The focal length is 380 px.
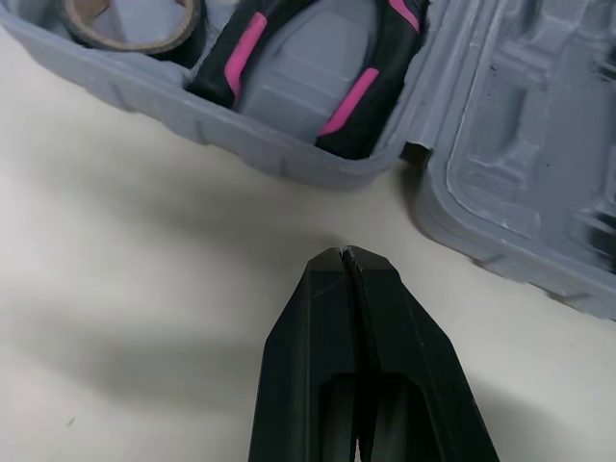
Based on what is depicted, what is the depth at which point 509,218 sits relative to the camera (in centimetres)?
9.4

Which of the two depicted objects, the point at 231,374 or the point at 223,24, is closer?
the point at 231,374

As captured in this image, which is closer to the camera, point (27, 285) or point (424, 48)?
point (27, 285)

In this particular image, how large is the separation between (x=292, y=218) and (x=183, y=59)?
2.37 inches

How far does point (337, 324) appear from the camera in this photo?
0.213 feet

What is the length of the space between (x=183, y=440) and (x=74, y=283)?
48 millimetres

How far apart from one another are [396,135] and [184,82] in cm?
6.2

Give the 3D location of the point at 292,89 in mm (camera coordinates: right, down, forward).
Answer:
(-6, -45, 119)

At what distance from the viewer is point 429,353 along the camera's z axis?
0.06 m

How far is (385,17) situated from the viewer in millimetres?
123

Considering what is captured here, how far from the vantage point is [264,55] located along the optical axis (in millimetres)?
122

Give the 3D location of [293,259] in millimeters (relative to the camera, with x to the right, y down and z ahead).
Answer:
(-5, 8, 103)

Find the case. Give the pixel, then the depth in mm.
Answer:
(288, 154), 98 mm

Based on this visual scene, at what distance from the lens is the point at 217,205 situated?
0.11m

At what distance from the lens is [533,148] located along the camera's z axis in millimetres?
120

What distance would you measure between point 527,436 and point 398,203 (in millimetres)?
70

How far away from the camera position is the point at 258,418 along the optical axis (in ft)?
0.18
